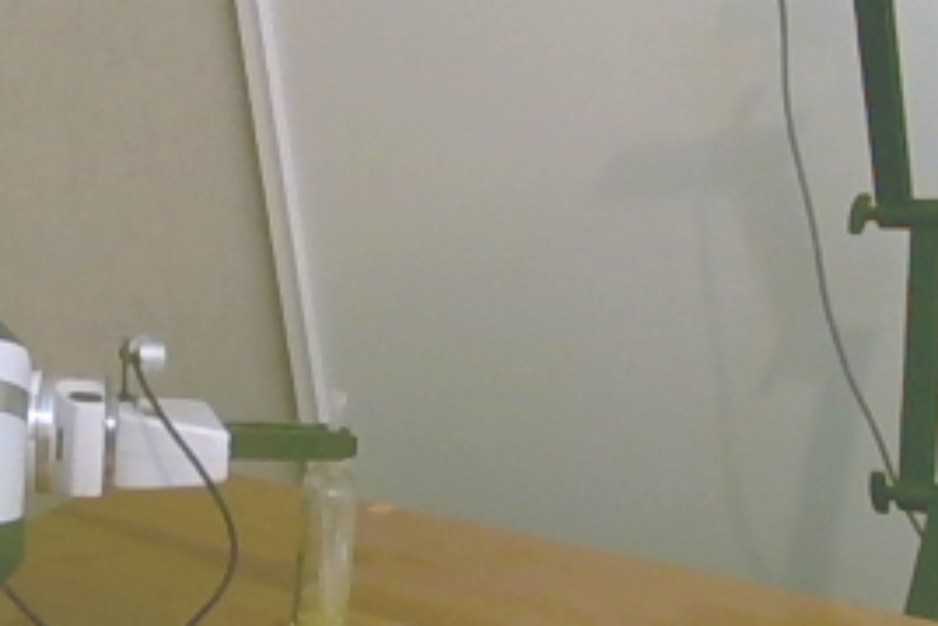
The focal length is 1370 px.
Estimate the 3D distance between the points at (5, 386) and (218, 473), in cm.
14.9
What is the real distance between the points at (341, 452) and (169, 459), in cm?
15.4
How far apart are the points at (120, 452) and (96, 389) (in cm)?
6.6
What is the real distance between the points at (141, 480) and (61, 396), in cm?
9.4
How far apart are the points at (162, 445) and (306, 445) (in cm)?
13.3
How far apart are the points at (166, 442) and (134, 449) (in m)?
0.021
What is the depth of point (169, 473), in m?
0.895
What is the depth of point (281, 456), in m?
0.985
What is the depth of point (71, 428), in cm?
91.4
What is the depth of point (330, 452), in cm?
99.9
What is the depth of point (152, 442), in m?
0.894
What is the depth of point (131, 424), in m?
0.896
